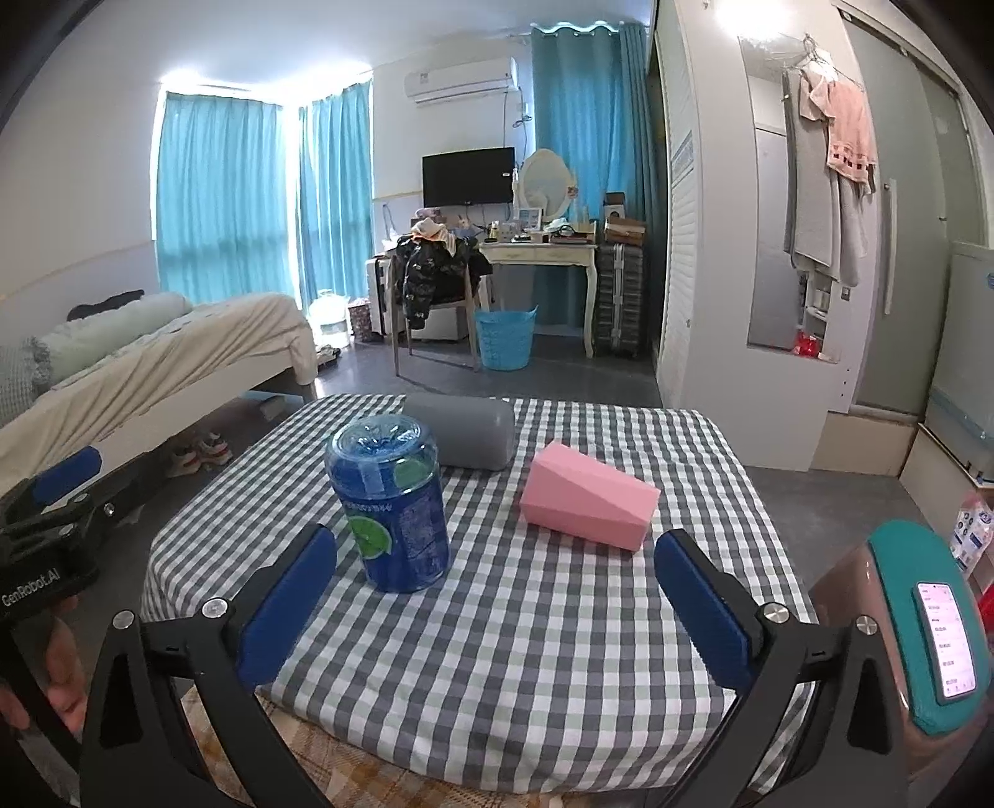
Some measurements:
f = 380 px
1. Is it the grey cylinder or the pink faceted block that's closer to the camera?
The pink faceted block
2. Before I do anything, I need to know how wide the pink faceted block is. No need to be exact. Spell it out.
Six centimetres
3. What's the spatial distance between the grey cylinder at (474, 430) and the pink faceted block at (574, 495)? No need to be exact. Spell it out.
Twelve centimetres
